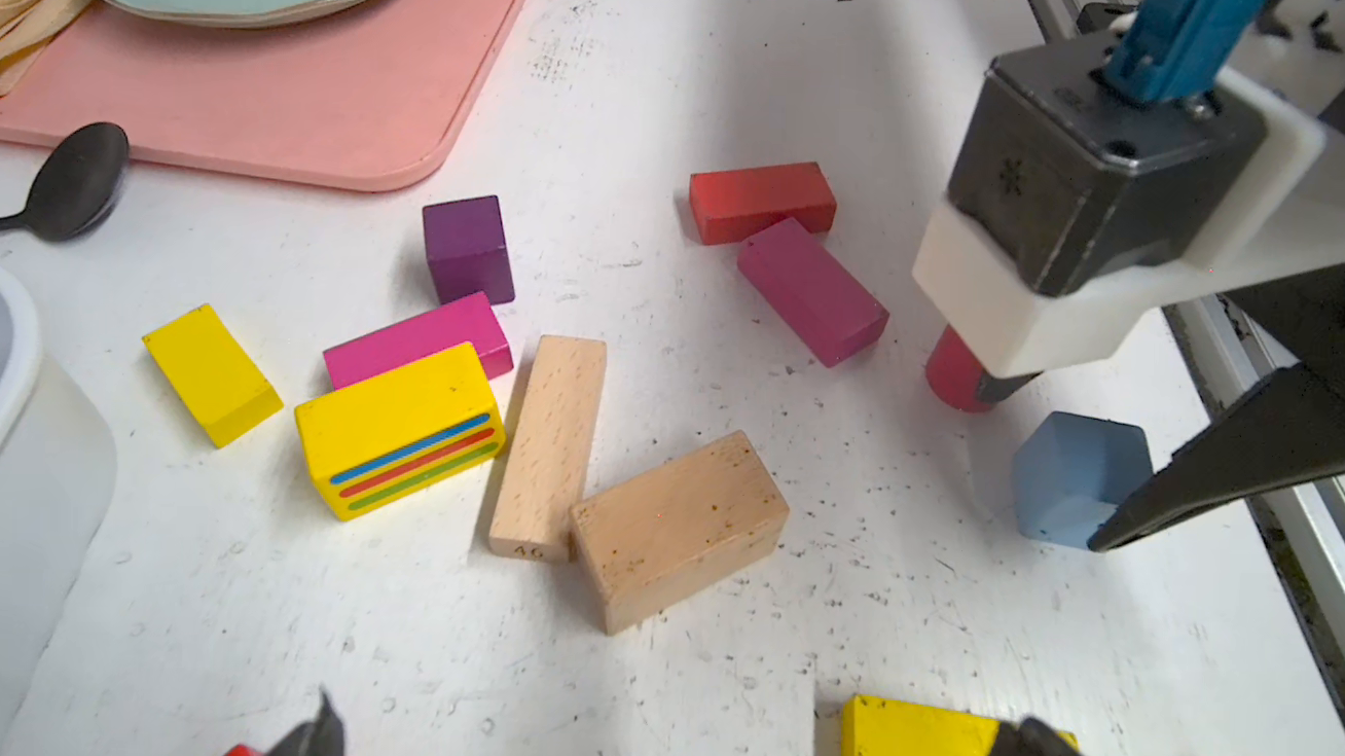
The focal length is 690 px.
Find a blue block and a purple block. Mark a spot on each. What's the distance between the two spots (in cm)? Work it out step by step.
Blue block: pixel (1085, 459), depth ≈ 21.3 cm
Purple block: pixel (461, 227), depth ≈ 26.5 cm
Gap in the image plane ≈ 22.0 cm
Depth gap = 26.5 − 21.3 = 5.2 cm
Total distance = √(gap in the image plane² + depth gap²) = √(22.0² + 5.2²) = 22.6 cm
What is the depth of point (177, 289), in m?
0.280
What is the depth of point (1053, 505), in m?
0.215
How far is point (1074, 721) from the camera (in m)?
0.202
